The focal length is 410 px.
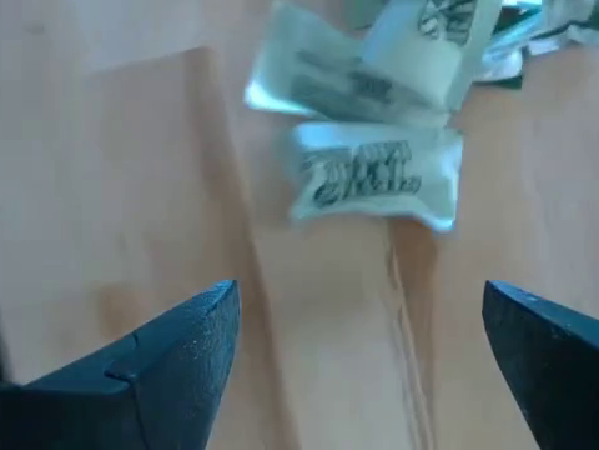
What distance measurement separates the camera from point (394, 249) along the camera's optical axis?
129mm

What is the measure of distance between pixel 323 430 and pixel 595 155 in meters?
0.124

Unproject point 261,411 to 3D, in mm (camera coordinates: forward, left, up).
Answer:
(137, 13, -63)

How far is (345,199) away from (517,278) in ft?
0.200

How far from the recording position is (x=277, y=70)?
120mm

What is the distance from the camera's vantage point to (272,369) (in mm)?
136

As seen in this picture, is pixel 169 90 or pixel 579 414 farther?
pixel 169 90

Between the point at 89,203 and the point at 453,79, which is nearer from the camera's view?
the point at 453,79

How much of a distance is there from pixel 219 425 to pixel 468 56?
13.8cm

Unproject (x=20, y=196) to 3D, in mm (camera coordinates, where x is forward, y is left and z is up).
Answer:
(142, 93, 9)

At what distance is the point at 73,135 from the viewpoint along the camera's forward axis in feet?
0.456

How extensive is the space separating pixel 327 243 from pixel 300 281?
16 mm

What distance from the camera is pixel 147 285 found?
139 mm

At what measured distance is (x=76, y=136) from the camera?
0.455 feet

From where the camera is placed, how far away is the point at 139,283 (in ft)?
0.456

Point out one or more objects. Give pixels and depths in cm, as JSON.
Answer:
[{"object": "sachets", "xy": [378, 176], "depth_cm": 12.0}]

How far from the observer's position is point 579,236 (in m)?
0.122

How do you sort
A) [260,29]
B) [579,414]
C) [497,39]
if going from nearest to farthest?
[579,414] → [497,39] → [260,29]
